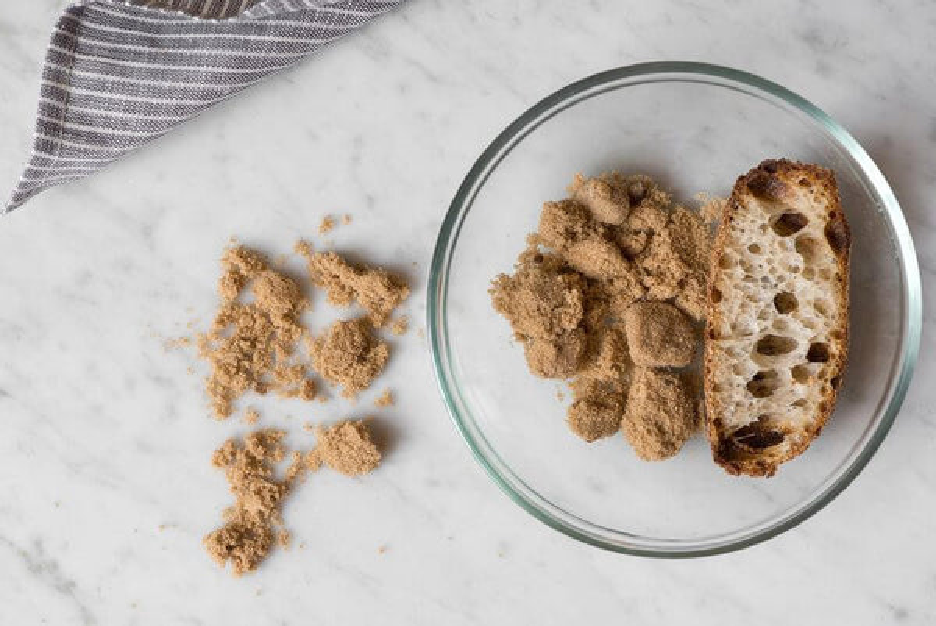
Please tell me the depth of the bread crust as seen from the camera. Give it in millimetres. Tell me briefly.

I'd estimate 520 mm.

Please tell me the depth of the brown sugar clump at (x=609, y=297) as seen from the camera. Give it in millimetres. Tell me briefly.

I'd estimate 536 mm.

Please tell me the depth of the glass bowl as seen from the camera. Give it in millimetres. Tell me briefly.

I'd estimate 547 mm.

Please tell me the depth of the slice of bread as seen from the camera. Give it in millimetres. Tell me briefly.

I'd estimate 526 mm.

